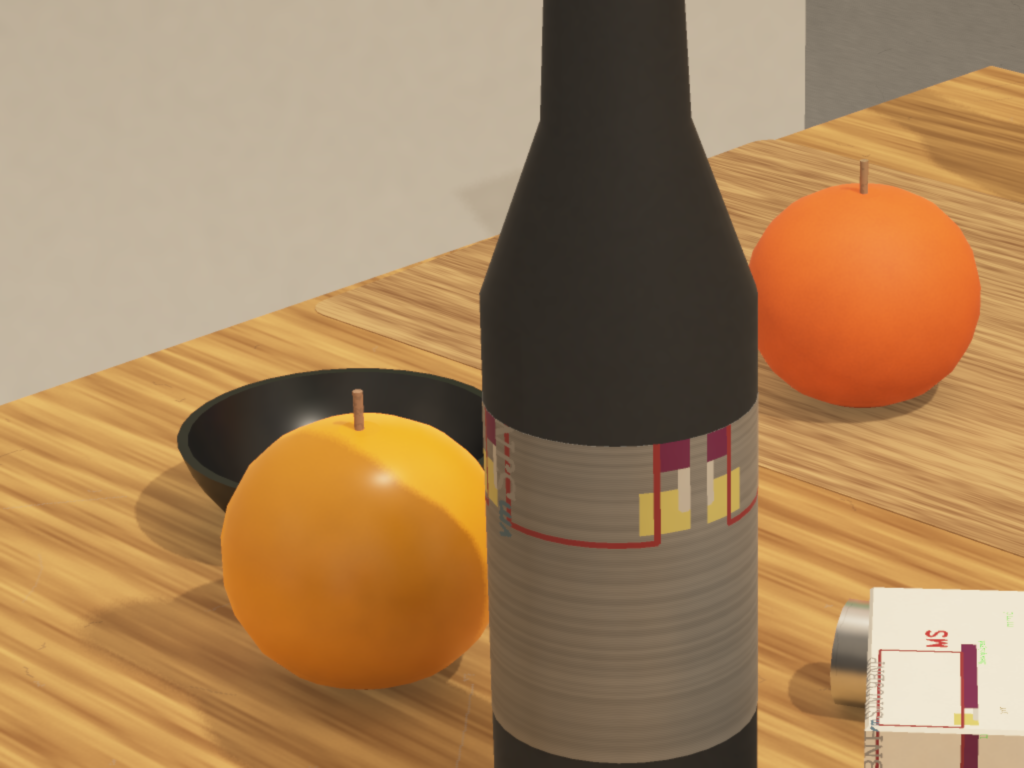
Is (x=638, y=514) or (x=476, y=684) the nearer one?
(x=638, y=514)

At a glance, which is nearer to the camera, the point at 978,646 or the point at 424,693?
the point at 978,646

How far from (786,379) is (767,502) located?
62 mm

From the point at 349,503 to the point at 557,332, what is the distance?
0.446ft

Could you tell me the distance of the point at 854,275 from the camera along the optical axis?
0.981m

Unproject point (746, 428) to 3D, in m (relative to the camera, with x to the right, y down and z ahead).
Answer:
(0.050, 0.010, 0.723)

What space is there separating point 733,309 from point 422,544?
143 millimetres

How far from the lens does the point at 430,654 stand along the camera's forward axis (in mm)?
835

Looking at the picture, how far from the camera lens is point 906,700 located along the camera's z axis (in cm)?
69.3

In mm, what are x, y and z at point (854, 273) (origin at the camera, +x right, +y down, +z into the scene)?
(99, -32, 981)

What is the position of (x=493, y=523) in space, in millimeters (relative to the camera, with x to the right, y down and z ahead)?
(-4, 30, 736)

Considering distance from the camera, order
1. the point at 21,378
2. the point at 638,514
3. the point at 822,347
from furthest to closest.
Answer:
the point at 21,378 → the point at 822,347 → the point at 638,514

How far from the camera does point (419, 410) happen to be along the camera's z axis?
976mm

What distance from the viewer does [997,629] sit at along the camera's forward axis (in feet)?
2.368

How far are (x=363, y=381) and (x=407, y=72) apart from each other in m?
3.119

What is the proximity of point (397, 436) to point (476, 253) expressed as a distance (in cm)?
31.9

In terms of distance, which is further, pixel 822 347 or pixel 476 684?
pixel 822 347

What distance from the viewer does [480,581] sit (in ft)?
2.741

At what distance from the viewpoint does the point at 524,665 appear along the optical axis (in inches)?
29.04

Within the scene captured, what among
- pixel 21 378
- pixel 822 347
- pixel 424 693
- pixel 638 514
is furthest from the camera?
pixel 21 378

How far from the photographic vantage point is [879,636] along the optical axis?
720mm

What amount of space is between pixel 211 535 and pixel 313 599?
13.0cm

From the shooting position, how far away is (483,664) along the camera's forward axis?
2.851 feet
